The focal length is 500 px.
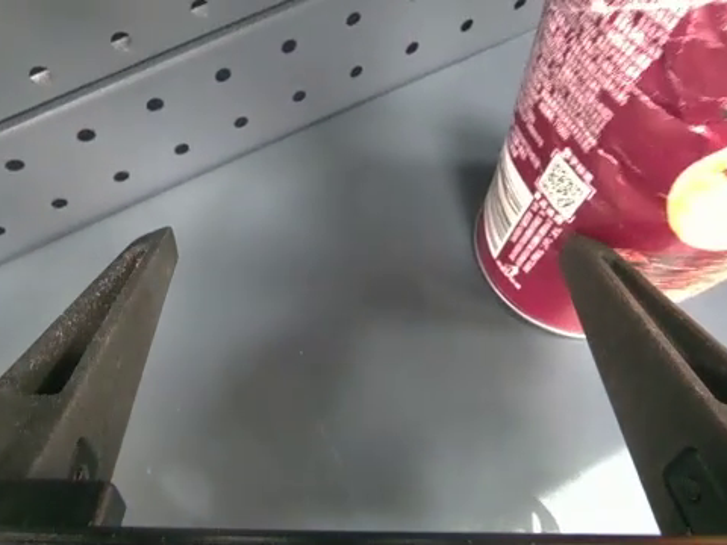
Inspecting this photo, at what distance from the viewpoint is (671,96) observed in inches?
3.34

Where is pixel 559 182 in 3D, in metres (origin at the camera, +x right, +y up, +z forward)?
(0.045, 0.021, 0.118)

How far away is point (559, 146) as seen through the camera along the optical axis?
0.112 metres

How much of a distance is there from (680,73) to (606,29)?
0.59 inches

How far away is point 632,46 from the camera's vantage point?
0.086 meters

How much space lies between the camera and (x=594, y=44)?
92 millimetres

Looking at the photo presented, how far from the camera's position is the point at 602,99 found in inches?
3.79

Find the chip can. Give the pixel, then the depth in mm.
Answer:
(645, 137), 93 mm

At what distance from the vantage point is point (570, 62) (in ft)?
0.328

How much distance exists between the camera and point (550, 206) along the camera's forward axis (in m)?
0.125

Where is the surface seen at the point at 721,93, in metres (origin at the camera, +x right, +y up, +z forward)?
(0.054, 0.027, 0.080)

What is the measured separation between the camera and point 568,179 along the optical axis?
11.5 cm
